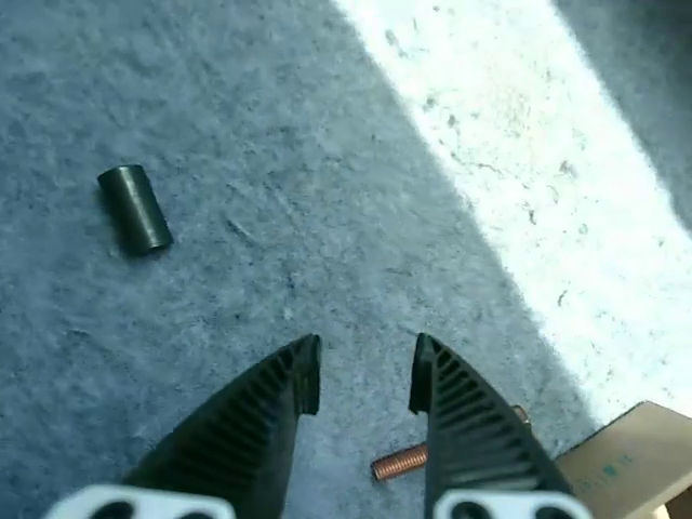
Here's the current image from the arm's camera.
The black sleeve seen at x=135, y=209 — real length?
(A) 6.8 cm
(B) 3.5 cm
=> B
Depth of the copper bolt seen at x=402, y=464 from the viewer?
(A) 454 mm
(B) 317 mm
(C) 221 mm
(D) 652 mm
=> C
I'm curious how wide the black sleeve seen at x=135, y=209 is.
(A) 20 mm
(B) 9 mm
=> A
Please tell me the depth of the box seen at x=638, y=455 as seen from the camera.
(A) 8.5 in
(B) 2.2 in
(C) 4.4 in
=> A
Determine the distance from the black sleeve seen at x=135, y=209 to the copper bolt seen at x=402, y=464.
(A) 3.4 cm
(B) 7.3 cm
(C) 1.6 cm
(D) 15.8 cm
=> D
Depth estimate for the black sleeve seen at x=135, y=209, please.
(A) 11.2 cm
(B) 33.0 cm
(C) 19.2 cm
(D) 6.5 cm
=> C
